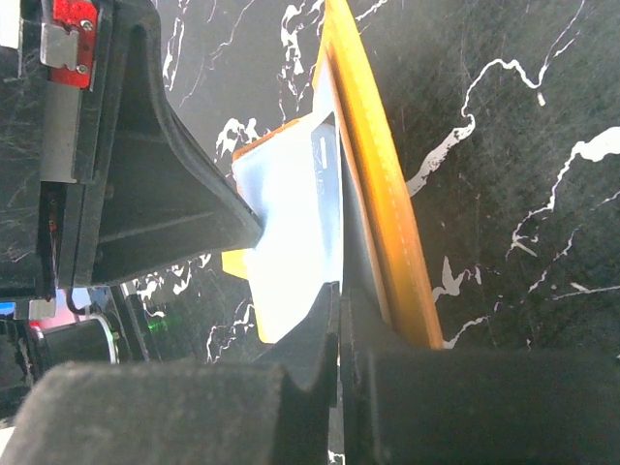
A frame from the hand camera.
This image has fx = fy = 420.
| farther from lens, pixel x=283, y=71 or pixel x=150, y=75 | pixel x=283, y=71 |
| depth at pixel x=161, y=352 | 35 cm |
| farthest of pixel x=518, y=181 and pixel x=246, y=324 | pixel x=246, y=324 |
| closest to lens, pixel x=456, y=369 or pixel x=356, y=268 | pixel x=456, y=369 |
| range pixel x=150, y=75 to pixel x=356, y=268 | 8 cm |
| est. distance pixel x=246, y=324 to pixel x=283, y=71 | 14 cm |
